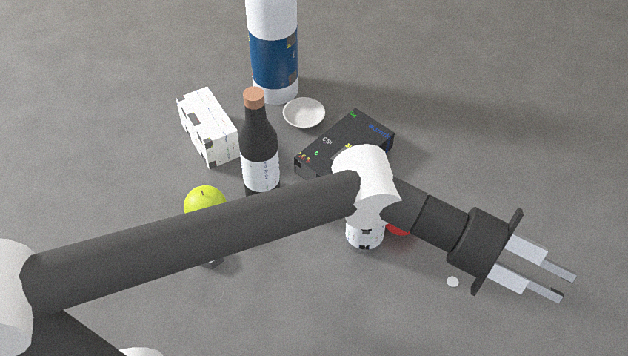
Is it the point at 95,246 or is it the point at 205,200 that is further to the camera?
the point at 205,200

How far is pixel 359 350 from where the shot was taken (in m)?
0.891

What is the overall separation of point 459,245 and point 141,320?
484 mm

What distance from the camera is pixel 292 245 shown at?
3.283 feet

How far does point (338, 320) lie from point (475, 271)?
0.260 metres

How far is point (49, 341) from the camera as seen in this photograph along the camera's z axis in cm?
56.2

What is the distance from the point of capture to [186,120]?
1107 millimetres

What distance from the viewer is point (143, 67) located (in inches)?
49.68

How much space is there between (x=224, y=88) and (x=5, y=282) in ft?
2.520

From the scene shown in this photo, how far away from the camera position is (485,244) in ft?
2.356

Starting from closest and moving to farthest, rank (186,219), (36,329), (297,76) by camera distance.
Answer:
(36,329) → (186,219) → (297,76)

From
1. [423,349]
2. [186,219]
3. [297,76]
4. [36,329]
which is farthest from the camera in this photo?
[297,76]

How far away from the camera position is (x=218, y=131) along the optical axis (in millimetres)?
1061

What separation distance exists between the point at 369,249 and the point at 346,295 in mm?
83

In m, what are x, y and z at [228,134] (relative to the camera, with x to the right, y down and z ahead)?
(-0.145, -0.073, 1.058)

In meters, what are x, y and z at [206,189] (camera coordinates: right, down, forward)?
(-0.171, 0.018, 0.991)

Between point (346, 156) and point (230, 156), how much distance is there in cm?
38.4

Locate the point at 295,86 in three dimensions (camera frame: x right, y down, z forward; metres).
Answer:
(-0.035, -0.175, 1.195)

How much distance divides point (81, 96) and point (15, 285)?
766 mm

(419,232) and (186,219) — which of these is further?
(419,232)

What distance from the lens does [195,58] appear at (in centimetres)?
128.0

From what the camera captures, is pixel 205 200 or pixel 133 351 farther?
pixel 205 200

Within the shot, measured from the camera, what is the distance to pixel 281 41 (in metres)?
1.084
